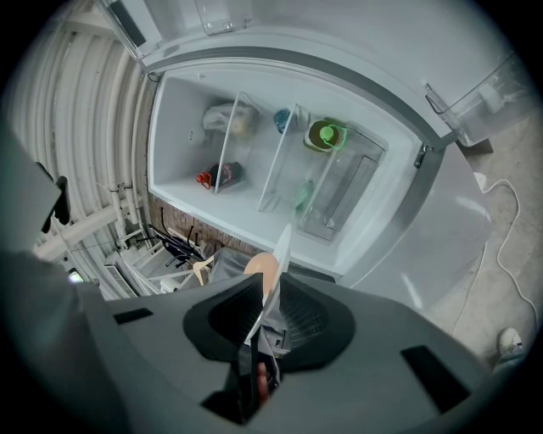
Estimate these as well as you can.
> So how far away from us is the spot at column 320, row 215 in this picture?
424 mm
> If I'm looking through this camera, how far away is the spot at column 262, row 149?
668 mm
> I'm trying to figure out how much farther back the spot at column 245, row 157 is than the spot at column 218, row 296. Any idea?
640 mm
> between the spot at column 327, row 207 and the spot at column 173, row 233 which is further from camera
The spot at column 173, row 233
